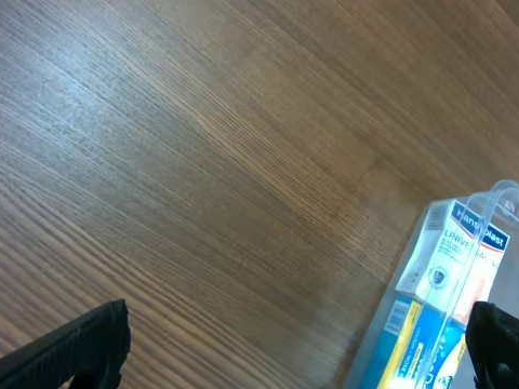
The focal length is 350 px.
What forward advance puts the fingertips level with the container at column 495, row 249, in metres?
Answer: It's 0.224 m.
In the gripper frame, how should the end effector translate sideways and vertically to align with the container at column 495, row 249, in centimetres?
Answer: Shift 19.8 cm right and 13.3 cm down.
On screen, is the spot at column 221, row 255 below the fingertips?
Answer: No.
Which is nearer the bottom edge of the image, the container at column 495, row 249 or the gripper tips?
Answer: The gripper tips are closer to the bottom edge than the container at column 495, row 249.
